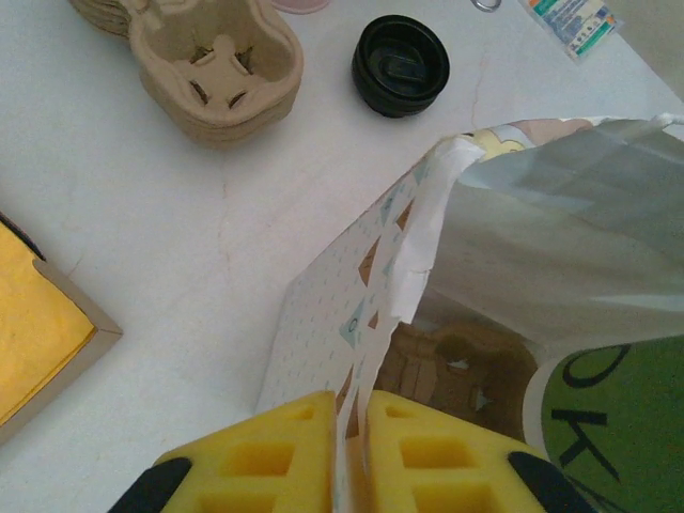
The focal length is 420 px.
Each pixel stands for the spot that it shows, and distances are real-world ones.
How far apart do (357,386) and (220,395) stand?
10.28 inches

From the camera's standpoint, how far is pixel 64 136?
0.332 meters

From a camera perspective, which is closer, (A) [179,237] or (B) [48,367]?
(B) [48,367]

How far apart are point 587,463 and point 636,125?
0.121 m

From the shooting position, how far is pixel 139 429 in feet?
0.991

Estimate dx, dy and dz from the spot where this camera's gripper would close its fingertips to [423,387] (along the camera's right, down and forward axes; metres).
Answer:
(0.060, 0.066, 0.227)

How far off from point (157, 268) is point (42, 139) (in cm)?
13.7

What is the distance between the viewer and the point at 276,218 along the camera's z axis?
363mm

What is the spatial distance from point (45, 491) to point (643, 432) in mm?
347

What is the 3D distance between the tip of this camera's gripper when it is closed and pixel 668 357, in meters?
0.122

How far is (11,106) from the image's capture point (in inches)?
12.86

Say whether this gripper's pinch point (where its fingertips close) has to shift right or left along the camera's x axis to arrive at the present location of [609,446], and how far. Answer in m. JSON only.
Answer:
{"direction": "right", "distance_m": 0.094}

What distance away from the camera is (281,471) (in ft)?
0.231

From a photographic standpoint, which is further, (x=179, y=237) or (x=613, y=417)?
(x=179, y=237)

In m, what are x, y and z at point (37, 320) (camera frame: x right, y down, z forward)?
(-0.203, 0.043, 0.277)

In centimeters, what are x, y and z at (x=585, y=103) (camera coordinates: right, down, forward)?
(28.5, -18.0, 49.0)

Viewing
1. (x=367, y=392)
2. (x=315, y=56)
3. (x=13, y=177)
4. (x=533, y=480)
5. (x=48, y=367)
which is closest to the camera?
(x=533, y=480)

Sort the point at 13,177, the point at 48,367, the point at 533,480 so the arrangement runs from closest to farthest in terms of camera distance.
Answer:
the point at 533,480
the point at 48,367
the point at 13,177

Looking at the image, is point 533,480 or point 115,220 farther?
point 115,220

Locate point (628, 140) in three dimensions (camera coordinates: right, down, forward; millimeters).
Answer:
(79, -32, 114)

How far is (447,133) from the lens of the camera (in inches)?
16.85

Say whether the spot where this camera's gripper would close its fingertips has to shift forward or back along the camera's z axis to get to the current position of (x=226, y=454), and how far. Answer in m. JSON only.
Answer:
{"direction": "back", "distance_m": 0.028}

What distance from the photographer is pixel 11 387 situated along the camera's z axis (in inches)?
10.51

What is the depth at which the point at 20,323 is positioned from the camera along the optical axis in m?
0.276

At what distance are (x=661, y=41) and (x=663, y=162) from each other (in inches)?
24.40

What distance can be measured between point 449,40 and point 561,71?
14.7 centimetres

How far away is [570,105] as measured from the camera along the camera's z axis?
48.3 cm
